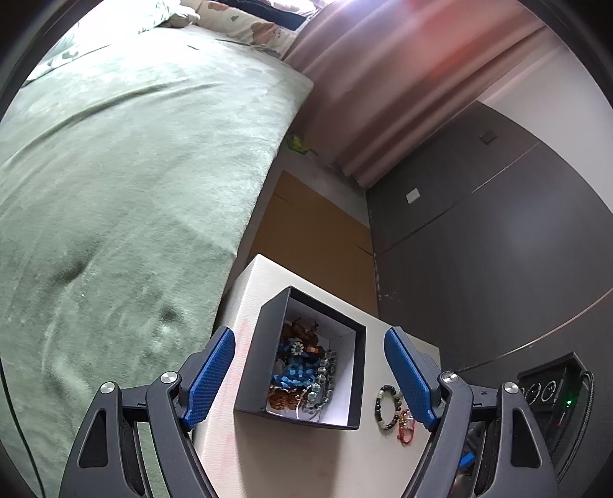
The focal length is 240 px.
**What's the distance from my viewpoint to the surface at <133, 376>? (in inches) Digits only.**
5.4

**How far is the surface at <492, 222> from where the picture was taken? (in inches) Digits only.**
29.2

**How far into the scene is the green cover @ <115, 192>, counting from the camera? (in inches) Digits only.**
7.4

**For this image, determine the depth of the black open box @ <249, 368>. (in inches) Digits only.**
7.5

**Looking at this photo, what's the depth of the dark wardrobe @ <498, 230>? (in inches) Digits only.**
27.7

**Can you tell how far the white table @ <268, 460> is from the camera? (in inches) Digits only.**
6.5

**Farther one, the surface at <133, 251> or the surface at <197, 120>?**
surface at <197, 120>

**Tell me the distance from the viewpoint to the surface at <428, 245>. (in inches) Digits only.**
39.8

